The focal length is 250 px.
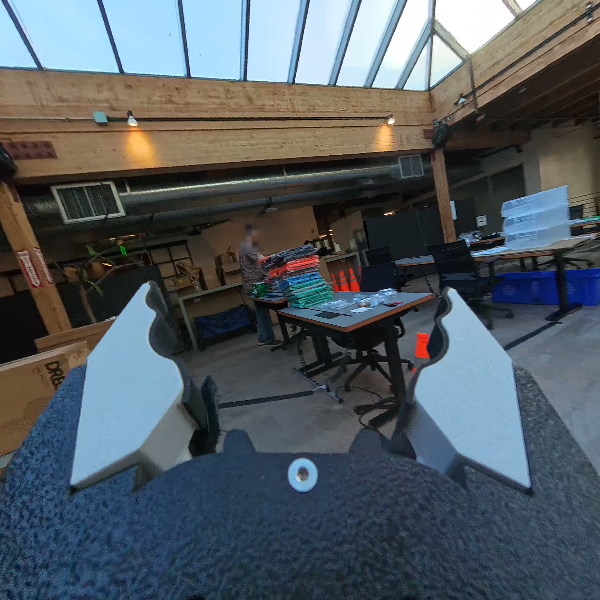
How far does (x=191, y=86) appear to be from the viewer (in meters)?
3.62

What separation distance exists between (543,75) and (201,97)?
19.333 feet

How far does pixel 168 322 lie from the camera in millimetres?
4650

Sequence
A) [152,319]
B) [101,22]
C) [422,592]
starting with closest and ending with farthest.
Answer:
1. [422,592]
2. [152,319]
3. [101,22]

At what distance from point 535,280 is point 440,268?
1162 mm

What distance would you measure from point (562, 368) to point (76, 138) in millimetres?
5464

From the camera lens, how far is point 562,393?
5.253 feet

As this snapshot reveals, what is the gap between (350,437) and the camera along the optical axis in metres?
1.67

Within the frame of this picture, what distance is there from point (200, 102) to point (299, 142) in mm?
1597

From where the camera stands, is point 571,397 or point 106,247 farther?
point 106,247

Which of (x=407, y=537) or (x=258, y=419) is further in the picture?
(x=258, y=419)

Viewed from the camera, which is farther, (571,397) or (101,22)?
(101,22)

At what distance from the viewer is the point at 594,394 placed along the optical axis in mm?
1531

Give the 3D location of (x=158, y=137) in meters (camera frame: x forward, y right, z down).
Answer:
(3.478, -1.958, -2.239)

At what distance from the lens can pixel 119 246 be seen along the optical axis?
15.560 feet

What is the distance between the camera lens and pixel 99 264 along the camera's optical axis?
14.135 feet

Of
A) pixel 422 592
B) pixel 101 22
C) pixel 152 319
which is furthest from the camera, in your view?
pixel 101 22

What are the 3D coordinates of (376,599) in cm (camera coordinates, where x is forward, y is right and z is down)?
(3.6, 1.1, 4.3)

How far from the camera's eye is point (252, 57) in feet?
12.72

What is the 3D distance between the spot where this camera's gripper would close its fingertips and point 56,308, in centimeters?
426.6

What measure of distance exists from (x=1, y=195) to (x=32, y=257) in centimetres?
72.7

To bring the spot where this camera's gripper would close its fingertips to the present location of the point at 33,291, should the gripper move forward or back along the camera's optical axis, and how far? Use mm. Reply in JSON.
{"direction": "forward", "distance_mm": 2893}

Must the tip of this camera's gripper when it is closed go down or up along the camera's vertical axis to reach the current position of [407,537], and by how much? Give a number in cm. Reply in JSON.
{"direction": "down", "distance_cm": 5.5}

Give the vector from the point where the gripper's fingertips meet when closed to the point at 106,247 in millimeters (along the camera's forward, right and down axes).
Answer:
(4595, -3645, -966)

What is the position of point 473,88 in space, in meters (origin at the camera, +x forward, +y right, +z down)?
(4.781, 3.291, -4.015)

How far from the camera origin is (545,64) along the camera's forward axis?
389.2 centimetres

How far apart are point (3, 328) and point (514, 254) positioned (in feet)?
22.41
